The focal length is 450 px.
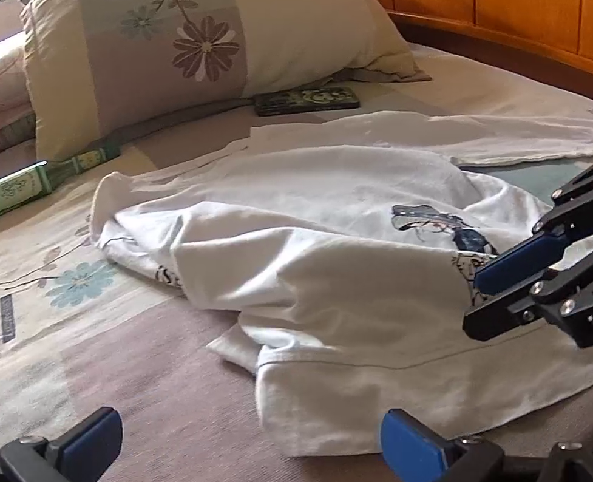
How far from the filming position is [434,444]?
0.104 metres

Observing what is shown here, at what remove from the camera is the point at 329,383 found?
0.247 metres

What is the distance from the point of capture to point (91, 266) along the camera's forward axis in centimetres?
41.4

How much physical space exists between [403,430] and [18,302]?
39.6cm

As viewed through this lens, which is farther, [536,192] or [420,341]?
[536,192]

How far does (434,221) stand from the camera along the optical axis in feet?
1.277

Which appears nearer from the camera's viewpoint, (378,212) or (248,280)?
(248,280)

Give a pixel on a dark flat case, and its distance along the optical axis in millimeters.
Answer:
(308, 99), 689 millimeters

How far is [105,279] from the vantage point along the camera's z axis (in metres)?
0.395

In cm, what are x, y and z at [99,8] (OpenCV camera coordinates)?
(-29.6, -38.1, 60.2)

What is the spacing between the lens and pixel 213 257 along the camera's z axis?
12.09 inches

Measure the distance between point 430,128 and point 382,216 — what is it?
0.635ft

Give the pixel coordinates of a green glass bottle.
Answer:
(32, 186)

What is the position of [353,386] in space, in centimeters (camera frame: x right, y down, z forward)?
(3.4, 8.2, 24.7)

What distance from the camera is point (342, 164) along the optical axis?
1.628 feet

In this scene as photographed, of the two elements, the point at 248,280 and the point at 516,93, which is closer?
the point at 248,280

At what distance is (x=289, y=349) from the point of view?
252 mm

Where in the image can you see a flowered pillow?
(196, 38)

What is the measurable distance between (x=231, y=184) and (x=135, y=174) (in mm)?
150

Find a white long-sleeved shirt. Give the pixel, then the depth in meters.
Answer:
[336,262], 0.284 meters

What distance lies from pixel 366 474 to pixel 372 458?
11mm
